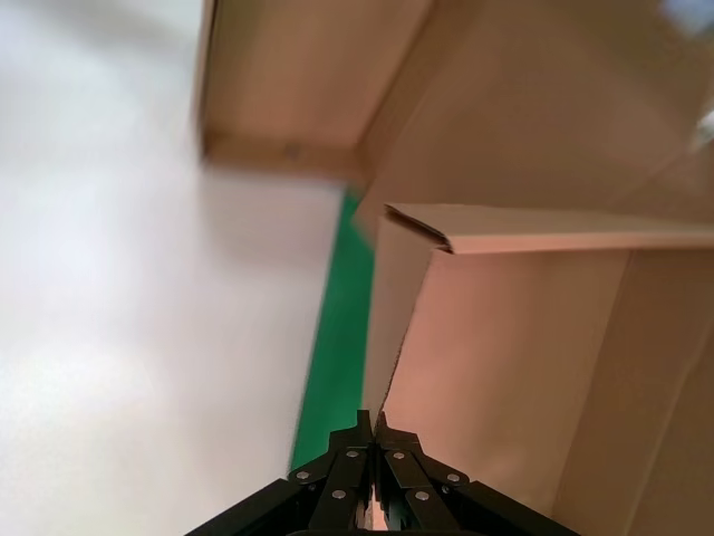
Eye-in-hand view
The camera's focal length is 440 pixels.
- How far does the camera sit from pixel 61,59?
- 41.8 cm
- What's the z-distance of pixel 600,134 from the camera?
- 24.0 cm
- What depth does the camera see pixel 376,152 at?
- 41.1 cm
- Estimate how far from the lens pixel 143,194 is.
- 37.6 cm
